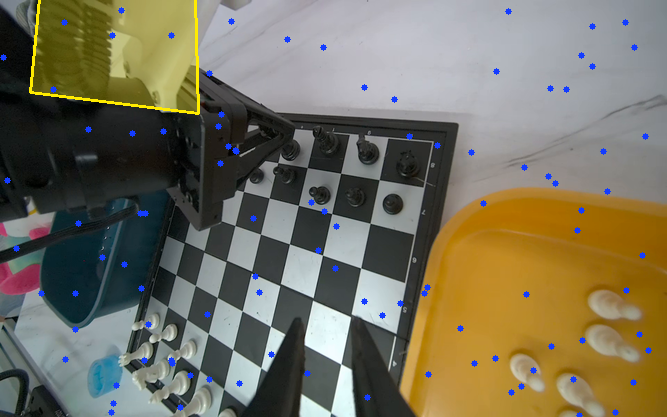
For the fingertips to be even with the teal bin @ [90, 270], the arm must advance 21.4 cm.
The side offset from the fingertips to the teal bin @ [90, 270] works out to 35.7 cm left.
